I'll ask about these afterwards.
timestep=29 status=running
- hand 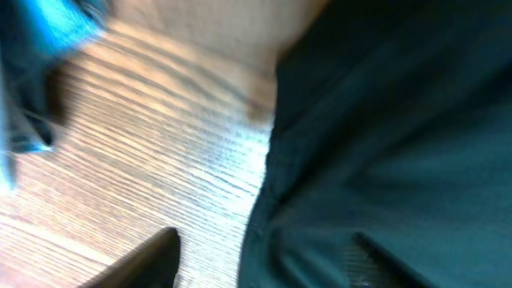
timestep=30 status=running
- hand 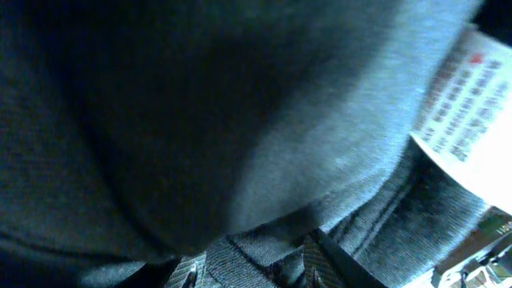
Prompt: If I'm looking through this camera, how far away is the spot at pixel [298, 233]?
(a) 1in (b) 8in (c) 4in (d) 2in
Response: c

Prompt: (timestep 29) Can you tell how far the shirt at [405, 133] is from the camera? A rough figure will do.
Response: 4in

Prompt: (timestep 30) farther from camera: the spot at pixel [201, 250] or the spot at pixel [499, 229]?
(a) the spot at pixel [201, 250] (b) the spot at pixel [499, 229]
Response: b

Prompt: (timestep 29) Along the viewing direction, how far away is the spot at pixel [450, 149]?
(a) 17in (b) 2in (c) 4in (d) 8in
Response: c

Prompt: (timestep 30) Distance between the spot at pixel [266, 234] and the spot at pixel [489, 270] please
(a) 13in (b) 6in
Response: a

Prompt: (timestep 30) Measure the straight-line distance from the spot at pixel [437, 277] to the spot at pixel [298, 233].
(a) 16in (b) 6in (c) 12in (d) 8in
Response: c

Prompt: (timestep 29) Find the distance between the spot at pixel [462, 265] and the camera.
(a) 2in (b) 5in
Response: b

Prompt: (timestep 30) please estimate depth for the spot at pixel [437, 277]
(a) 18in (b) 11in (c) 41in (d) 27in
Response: b

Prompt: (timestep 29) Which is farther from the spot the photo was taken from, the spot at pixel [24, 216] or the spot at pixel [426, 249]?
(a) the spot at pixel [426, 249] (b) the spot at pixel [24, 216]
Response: b

